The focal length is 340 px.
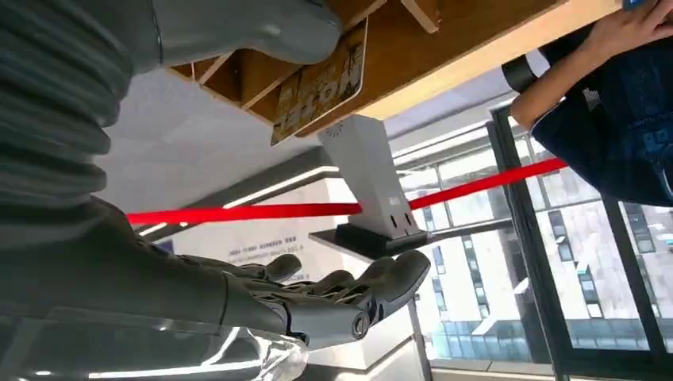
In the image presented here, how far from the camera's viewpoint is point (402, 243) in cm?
118.9

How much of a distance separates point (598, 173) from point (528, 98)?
0.217 metres

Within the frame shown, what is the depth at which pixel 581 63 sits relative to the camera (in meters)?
0.670

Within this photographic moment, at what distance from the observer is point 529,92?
747 millimetres

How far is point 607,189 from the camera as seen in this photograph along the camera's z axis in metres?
0.732

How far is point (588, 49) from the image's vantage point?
0.652m

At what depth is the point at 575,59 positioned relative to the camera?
675 millimetres

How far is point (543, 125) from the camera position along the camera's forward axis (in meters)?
0.768

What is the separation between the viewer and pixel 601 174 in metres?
0.723

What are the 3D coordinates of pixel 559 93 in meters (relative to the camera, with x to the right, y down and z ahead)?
(0.470, -0.212, 0.720)

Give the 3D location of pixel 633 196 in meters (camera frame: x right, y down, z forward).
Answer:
(0.608, 0.007, 0.697)

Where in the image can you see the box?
(238,75)
